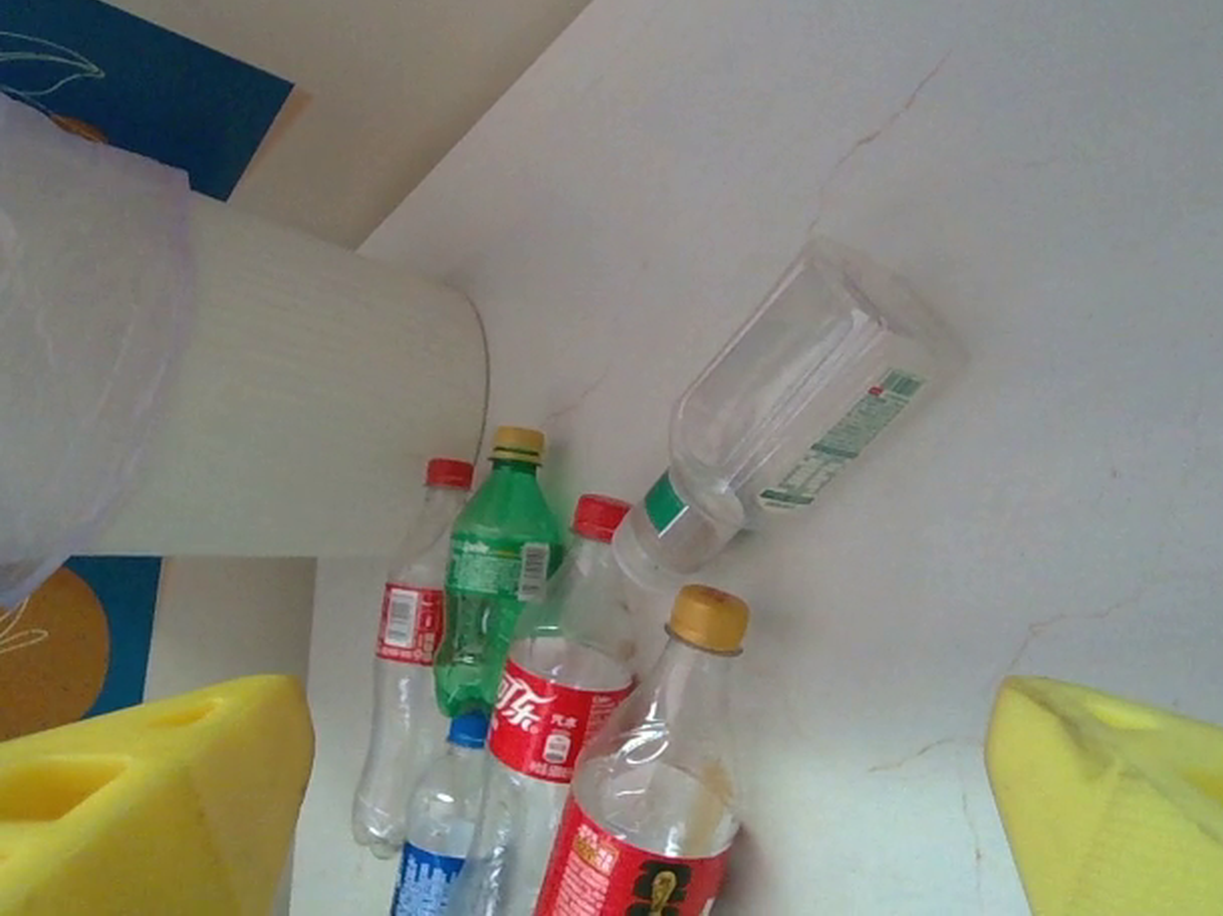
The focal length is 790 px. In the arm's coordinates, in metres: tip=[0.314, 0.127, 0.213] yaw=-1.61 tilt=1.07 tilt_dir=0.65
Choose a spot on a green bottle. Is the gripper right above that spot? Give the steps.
Green bottle: pixel (497, 575)
Where the gripper would land: (1193, 687)
Error right in the picture ≈ -0.302 m
Error up in the picture ≈ 0.049 m
Picture right, in the arm's axes = (cos(yaw), sin(yaw)) = (cos(-1.61), sin(-1.61)) = (-0.039, -0.999)
Picture up, in the arm's axes = (-sin(yaw), cos(yaw)) = (0.999, -0.039)
Move = error right × picture right + error up × picture up = -0.302 × (-0.039, -0.999) + 0.049 × (0.999, -0.039) = (0.061, 0.300) m
New position = tip + move = (0.314, 0.127) + (0.061, 0.300) = (0.375, 0.427) m
Length of the move = √(0.061² + 0.300²) = 0.306 m
Lined up (within 0.02 m)? 0.306 ≥ 0.02, so no
